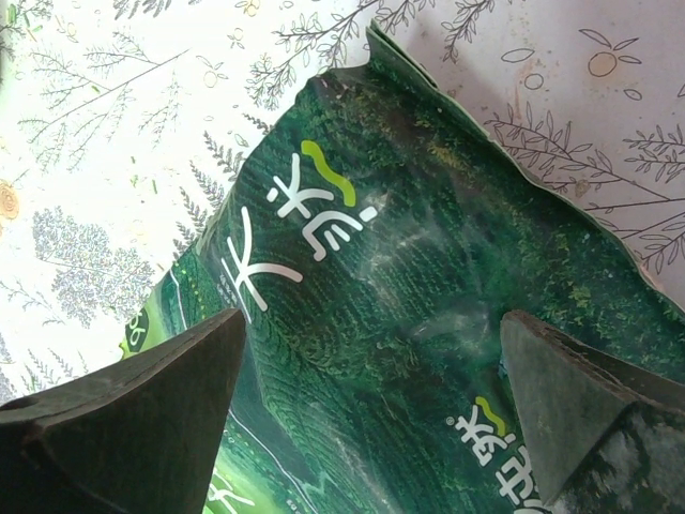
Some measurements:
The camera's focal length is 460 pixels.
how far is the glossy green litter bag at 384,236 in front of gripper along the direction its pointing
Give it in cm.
2.0
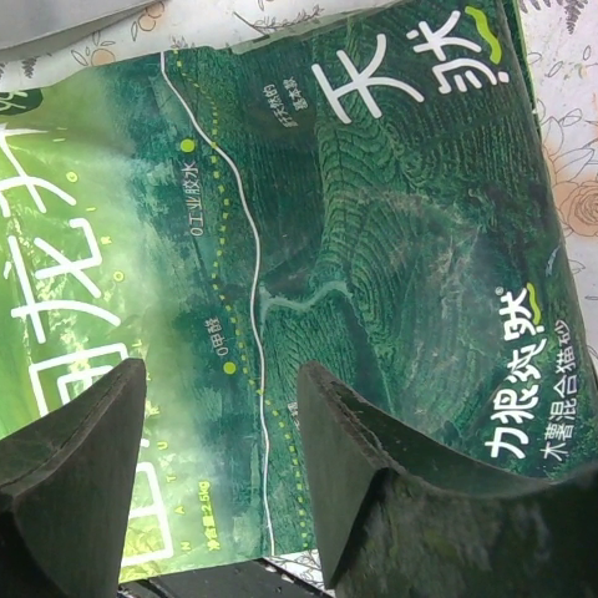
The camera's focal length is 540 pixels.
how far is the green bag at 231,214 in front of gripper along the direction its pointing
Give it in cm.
6.0
